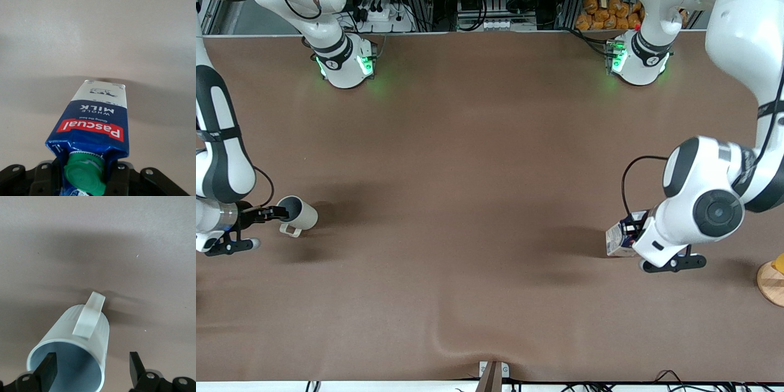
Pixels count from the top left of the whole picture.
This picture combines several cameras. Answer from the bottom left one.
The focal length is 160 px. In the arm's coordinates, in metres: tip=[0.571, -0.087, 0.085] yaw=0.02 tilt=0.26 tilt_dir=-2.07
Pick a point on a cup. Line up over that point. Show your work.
Cup: pixel (82, 344)
Spot straight below the gripper: (103, 319)
Offset right in the image ≈ -0.005 m
Offset up in the image ≈ 0.028 m, after correcting for the viewing angle (in raw pixels, the point is below the landing spot)
Image right, in the arm's axes = (cos(yaw), sin(yaw)) = (cos(0.02), sin(0.02)) = (1.000, 0.020)
Image up, in the arm's axes = (-sin(yaw), cos(yaw)) = (-0.020, 1.000)
Move = offset right × image right + offset up × image up = -0.005 × (1.000, 0.020) + 0.028 × (-0.020, 1.000) = (-0.006, 0.028) m
New position = tip + move = (0.571, -0.087) + (-0.006, 0.028) = (0.565, -0.059) m
Distance to move = √((-0.006)² + 0.028²) = 0.029 m
Lined up to begin with (within 0.02 m)? 0.029 ≥ 0.02, so no
